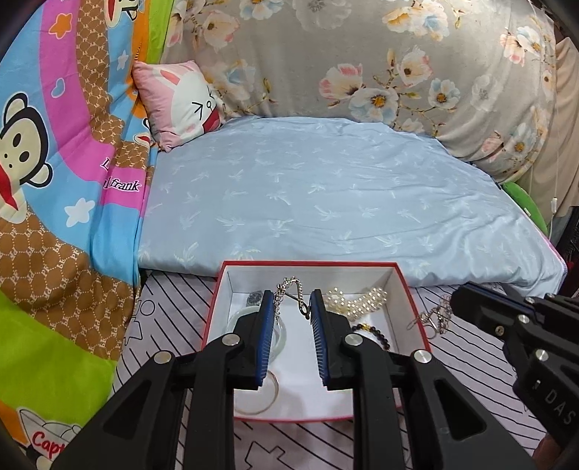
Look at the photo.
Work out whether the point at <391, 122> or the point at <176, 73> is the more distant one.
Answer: the point at <391, 122>
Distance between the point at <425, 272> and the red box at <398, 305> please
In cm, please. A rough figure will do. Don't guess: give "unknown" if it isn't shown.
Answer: Looks like 9 cm.
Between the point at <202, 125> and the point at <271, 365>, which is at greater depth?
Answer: The point at <202, 125>, I'd say.
